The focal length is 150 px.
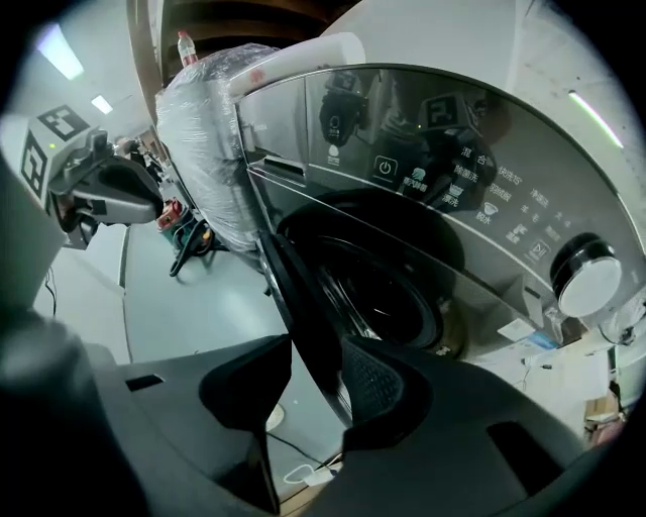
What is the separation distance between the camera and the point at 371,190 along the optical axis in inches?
4.93

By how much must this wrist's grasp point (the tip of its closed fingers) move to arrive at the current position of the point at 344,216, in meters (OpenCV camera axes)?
(0.033, -0.100, 0.062)

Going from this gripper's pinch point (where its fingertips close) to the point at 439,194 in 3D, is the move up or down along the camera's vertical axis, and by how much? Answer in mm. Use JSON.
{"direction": "up", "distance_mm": 99}

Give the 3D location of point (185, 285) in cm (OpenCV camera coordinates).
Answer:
(-100.1, 19.6, 89.1)

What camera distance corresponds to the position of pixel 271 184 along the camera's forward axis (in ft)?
0.786

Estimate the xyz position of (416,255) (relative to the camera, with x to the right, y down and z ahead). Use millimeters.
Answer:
(90, -2, 133)

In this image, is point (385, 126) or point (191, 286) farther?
point (191, 286)

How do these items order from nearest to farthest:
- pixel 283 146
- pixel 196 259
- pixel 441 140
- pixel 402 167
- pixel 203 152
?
pixel 441 140 < pixel 402 167 < pixel 283 146 < pixel 203 152 < pixel 196 259

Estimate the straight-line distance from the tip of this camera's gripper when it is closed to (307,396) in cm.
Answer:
75.3

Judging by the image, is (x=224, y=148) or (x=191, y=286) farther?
(x=191, y=286)

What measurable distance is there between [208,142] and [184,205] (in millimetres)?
817

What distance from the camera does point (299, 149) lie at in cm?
14.8

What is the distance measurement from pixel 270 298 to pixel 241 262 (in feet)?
1.192

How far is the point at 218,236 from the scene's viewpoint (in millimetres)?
975

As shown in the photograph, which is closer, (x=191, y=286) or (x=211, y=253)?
(x=191, y=286)

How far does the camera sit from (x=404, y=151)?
87mm

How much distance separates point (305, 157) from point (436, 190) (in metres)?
0.133

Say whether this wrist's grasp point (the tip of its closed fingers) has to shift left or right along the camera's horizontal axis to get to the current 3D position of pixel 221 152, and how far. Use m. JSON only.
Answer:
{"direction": "left", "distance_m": 0.349}

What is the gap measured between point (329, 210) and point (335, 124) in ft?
0.305

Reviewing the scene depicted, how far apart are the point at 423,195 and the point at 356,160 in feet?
0.203

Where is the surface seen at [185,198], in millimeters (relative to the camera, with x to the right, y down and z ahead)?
(-1340, -589, 1145)

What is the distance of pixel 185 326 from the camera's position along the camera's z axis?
0.742 m

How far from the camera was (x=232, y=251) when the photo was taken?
1016mm

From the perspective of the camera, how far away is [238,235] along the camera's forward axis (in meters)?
0.712

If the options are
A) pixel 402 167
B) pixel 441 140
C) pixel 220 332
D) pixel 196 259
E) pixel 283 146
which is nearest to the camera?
pixel 441 140

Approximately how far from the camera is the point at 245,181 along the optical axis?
0.523 m

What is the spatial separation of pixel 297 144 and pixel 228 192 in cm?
53.5
